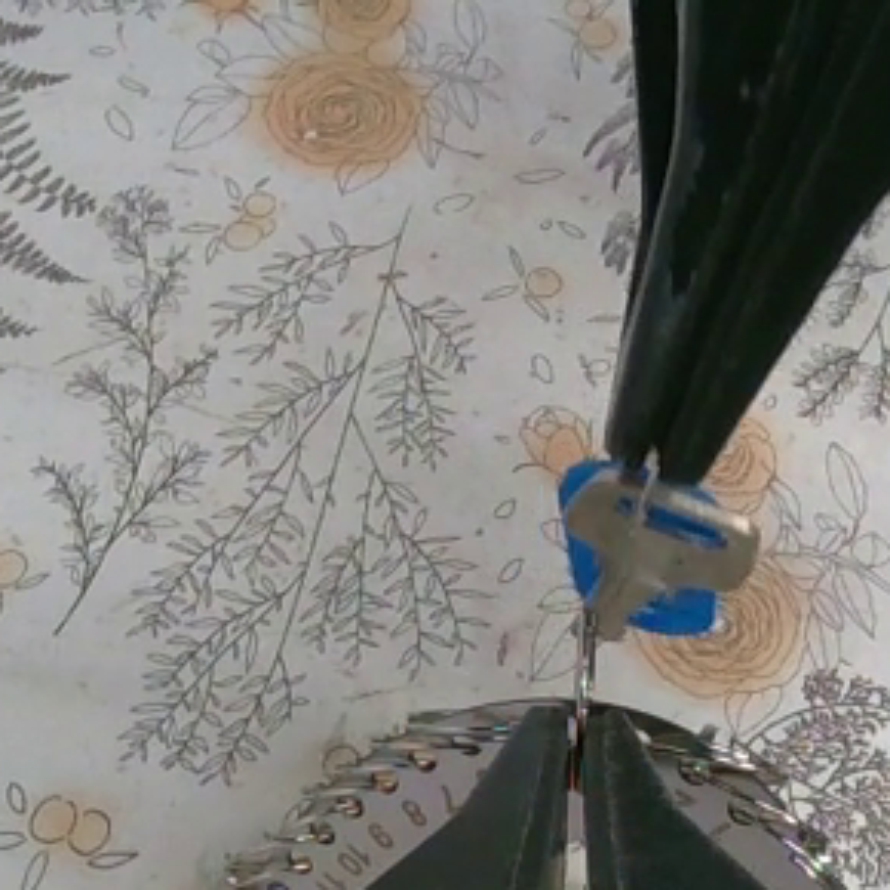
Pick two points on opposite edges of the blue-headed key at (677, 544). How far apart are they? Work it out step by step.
Real size ~ 2.4 cm
Edges: (570, 553), (757, 539)
Size in pixels = sqrt((757 - 570)**2 + (553 - 539)**2) = 188 px
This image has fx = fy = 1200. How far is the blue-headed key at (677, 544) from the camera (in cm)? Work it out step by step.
Depth = focal length * real size / size in pixels = 1200 * 2.4 / 188 = 15.3 cm
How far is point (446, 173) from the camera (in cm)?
31.3
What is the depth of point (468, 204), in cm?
31.0
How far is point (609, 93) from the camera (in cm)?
33.0
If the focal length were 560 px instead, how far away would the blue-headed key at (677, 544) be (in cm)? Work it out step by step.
Depth = focal length * real size / size in pixels = 560 * 2.4 / 188 = 7.1 cm
